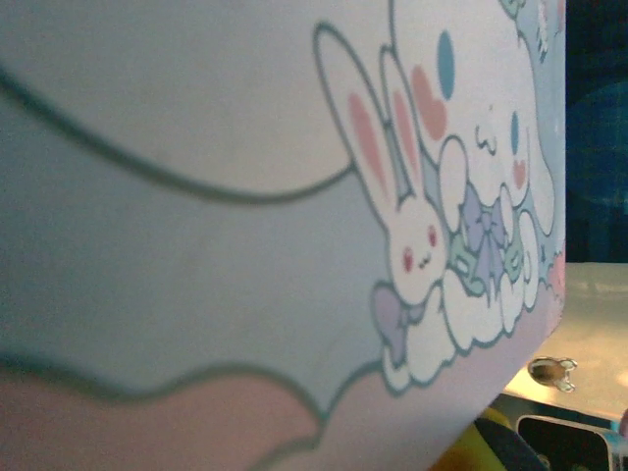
- Check whether the distance from the camera to the spot at pixel (603, 164) is below 30 cm.
[a] Yes
[b] No
- b
- How far is the spot at pixel (602, 317) from where the picture was taken?
[a] 16.6 cm
[b] 8.0 cm
[c] 34.6 cm
[d] 72.0 cm
- c
- I'd like to know which is nearer the camera: the spot at pixel (620, 354) or the spot at pixel (549, 450).
[a] the spot at pixel (620, 354)
[b] the spot at pixel (549, 450)
- b
- Distance of the spot at pixel (604, 90) from the lens?
[a] 80.6 cm
[b] 54.9 cm
- b
- The spot at pixel (540, 447) or the spot at pixel (607, 302), farther from camera?
[a] the spot at pixel (540, 447)
[b] the spot at pixel (607, 302)
- b
- need distance the spot at pixel (540, 447) to the spot at pixel (620, 354)
[a] 42.4 cm
[b] 10.9 cm
[c] 5.5 cm
[d] 21.5 cm
- d
- Distance between the spot at pixel (603, 164) and the spot at pixel (607, 302) please
[a] 44.0 cm
[b] 28.6 cm
- b
